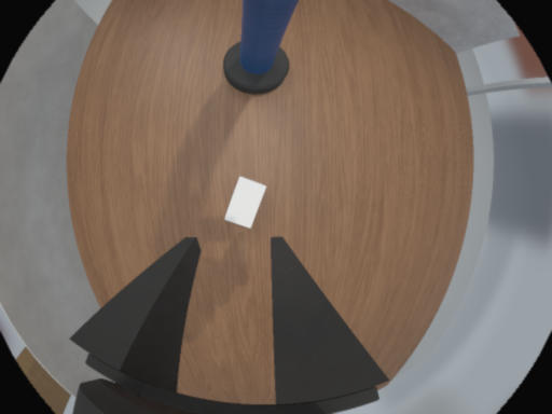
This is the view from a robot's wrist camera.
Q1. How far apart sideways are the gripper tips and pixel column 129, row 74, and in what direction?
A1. Left 192mm

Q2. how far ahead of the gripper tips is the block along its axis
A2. 101mm

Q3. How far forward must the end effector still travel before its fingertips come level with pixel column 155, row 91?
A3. 168mm

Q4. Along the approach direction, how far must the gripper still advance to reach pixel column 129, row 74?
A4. 174mm

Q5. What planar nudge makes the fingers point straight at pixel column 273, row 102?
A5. Right 29mm; up 84mm

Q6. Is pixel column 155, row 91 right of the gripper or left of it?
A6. Left

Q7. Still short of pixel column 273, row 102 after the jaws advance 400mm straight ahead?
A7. No

